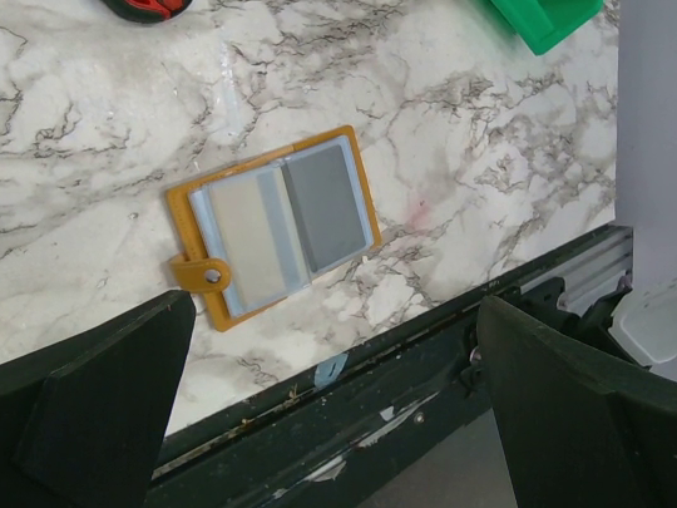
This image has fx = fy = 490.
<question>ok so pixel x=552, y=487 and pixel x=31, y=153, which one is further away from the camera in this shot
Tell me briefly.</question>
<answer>Pixel x=31, y=153.</answer>
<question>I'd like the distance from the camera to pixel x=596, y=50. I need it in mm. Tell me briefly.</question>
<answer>Depth: 618 millimeters.</answer>
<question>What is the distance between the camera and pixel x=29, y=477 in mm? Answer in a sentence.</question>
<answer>It's 77 millimeters away.</answer>
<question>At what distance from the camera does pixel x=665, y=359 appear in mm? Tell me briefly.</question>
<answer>Roughly 431 millimeters from the viewpoint.</answer>
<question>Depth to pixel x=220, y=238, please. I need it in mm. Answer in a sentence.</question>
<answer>I'd estimate 324 millimeters.</answer>
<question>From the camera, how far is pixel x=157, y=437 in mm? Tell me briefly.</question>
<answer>About 125 millimeters from the camera.</answer>
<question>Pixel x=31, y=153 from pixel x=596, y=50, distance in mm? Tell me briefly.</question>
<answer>Roughly 646 millimeters.</answer>
